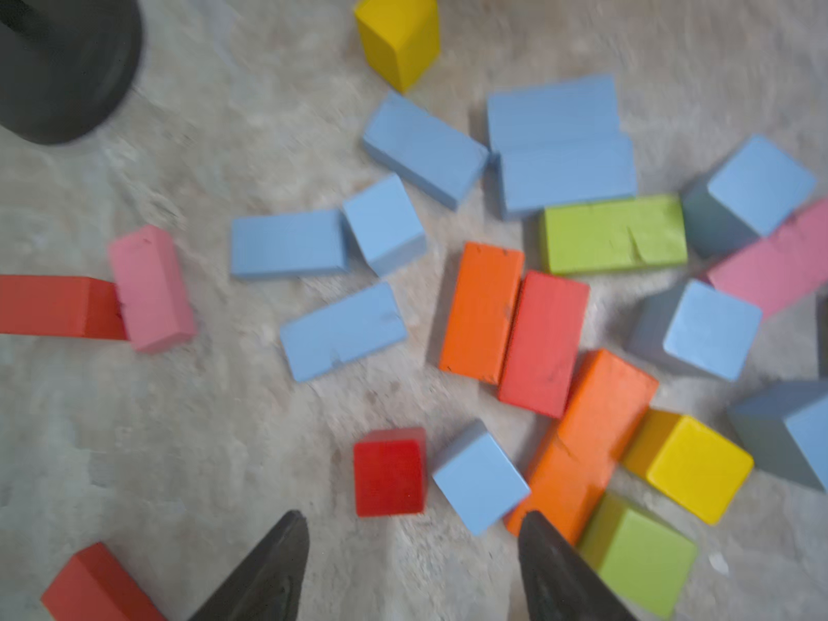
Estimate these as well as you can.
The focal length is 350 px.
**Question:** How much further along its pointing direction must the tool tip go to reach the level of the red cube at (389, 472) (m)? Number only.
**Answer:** 0.042

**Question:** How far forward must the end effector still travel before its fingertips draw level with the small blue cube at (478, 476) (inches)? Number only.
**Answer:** 1.5

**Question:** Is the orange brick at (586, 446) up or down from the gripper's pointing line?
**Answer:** down

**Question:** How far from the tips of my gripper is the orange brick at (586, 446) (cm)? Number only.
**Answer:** 9.4

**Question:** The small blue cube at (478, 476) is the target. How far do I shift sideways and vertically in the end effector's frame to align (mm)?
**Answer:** right by 26, then down by 29

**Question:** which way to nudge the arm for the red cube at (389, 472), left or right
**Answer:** left

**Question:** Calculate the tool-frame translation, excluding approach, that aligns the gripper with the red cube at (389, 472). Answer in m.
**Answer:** left by 0.011, then down by 0.031

